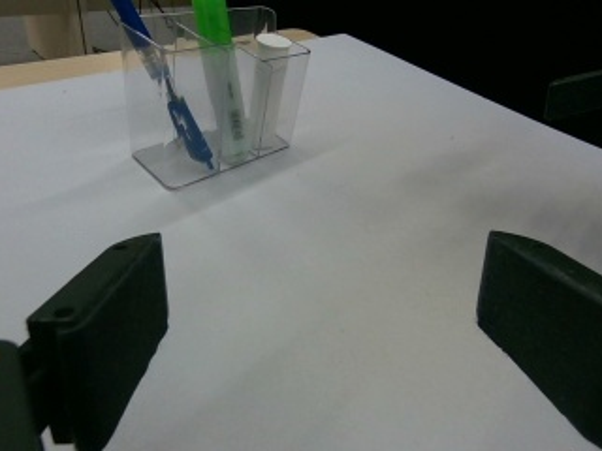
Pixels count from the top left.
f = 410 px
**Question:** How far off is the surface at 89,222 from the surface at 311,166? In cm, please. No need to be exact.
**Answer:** 18

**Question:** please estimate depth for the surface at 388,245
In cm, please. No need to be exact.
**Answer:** 30

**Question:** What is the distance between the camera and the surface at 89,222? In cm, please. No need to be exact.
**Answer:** 26

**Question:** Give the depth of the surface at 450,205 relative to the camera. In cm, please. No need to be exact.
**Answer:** 35

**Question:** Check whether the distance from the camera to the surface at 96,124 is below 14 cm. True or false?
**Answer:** False

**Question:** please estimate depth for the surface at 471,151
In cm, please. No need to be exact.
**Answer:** 44

